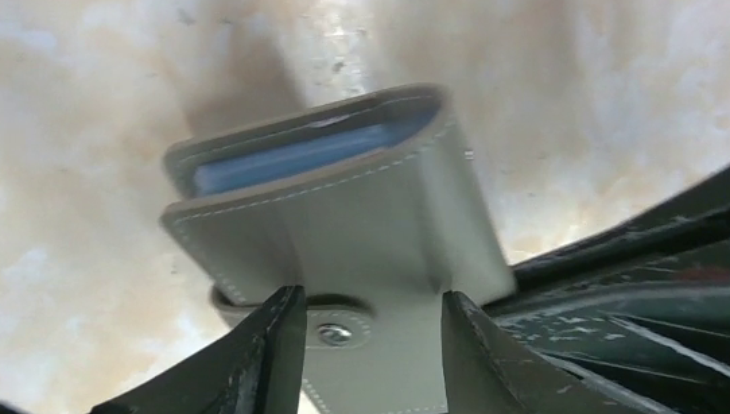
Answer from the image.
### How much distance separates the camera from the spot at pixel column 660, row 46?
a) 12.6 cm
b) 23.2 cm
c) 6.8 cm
b

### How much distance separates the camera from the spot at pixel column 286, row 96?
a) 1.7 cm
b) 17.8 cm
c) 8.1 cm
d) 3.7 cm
b

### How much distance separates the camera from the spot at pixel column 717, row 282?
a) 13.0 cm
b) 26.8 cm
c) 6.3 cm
a

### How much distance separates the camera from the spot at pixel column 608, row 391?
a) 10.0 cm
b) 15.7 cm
b

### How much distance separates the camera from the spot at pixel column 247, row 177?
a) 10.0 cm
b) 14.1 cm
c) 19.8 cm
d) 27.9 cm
b

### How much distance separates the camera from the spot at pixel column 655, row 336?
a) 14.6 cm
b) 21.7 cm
a

